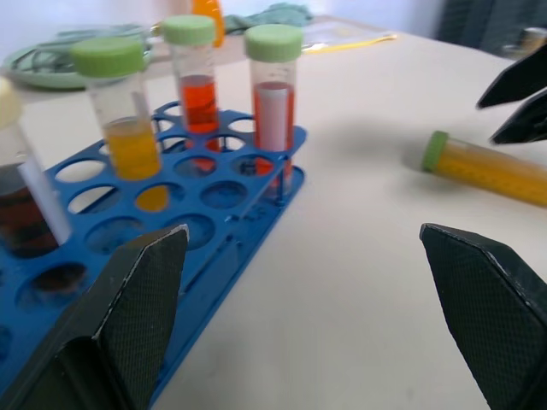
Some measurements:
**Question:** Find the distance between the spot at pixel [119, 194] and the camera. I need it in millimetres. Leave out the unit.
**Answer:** 212

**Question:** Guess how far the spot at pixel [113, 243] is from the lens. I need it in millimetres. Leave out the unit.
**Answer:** 174

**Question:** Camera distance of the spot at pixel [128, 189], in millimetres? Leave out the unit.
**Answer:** 200

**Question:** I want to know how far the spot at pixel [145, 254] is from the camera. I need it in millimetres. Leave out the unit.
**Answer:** 73

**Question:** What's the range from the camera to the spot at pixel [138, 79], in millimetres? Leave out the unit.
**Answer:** 176

